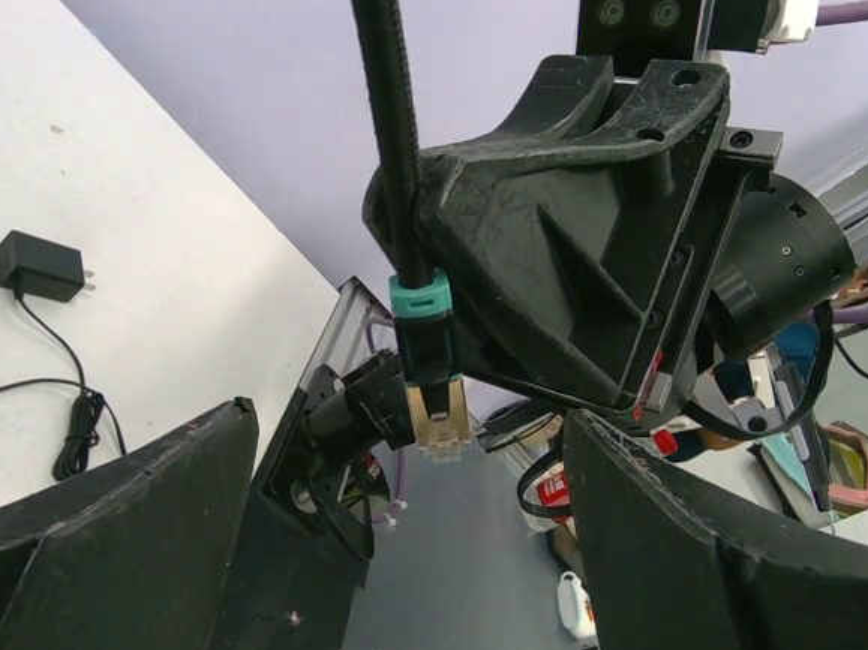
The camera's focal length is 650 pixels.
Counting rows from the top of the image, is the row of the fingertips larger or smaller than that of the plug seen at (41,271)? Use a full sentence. The row number is larger for the fingertips.
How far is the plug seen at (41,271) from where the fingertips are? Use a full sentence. Distance from the claw tips to the plug seen at (41,271) is estimated at 40.2 centimeters.
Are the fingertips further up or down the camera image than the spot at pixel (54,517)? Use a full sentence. In the camera image, the fingertips appear further up.
